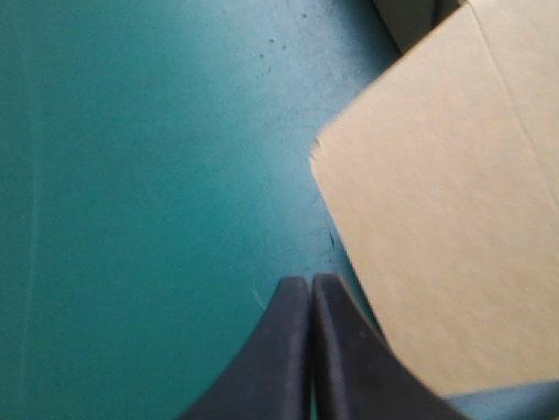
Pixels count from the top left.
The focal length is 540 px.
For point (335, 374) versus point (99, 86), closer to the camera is point (335, 374).
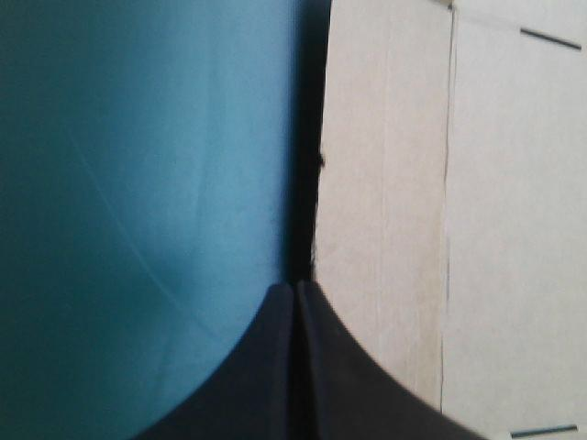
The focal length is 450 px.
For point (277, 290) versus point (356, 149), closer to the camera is point (277, 290).
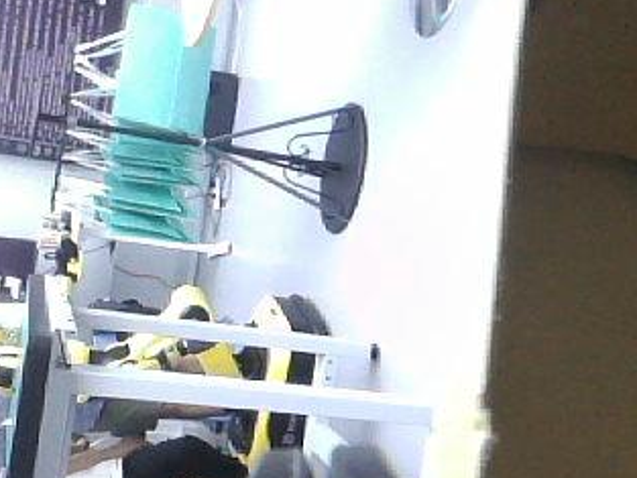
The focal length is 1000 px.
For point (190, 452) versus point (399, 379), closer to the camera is point (399, 379).
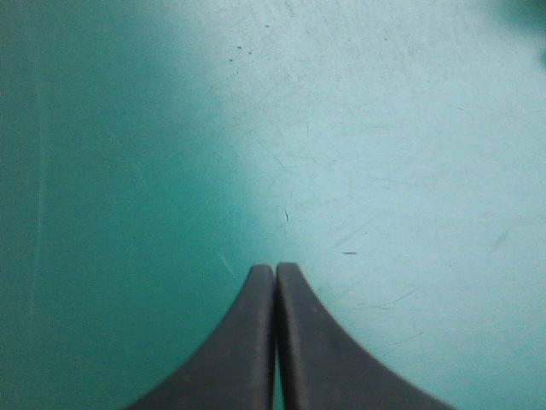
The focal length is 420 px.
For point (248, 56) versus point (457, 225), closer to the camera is point (457, 225).
